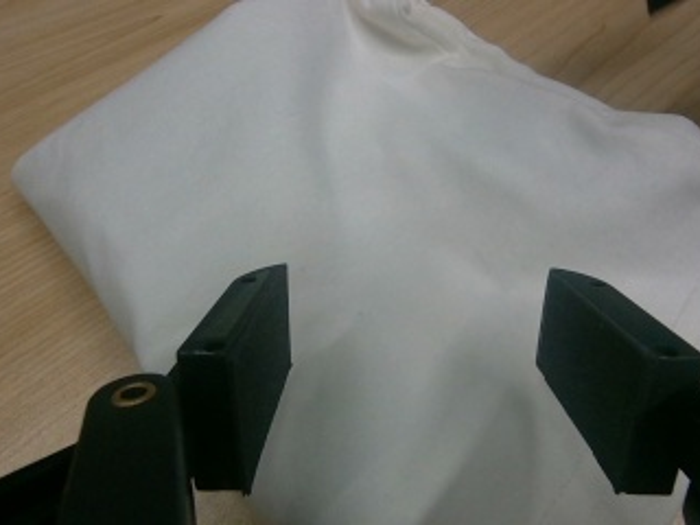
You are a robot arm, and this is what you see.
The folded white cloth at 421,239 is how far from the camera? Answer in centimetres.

12.9

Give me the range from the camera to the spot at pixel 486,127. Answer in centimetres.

15.2

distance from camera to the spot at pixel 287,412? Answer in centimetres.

9.4

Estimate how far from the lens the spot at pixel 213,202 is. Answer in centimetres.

11.6

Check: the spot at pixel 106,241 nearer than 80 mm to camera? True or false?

false

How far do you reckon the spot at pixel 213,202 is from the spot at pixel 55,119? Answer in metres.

0.120

